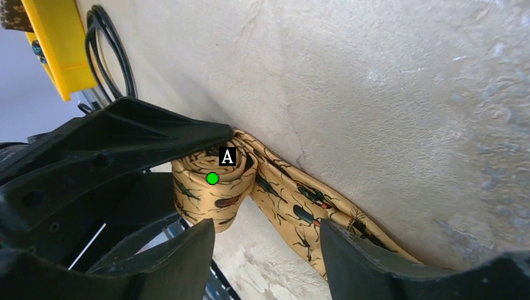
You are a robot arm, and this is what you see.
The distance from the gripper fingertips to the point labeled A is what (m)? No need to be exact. The gap is 0.04 m.
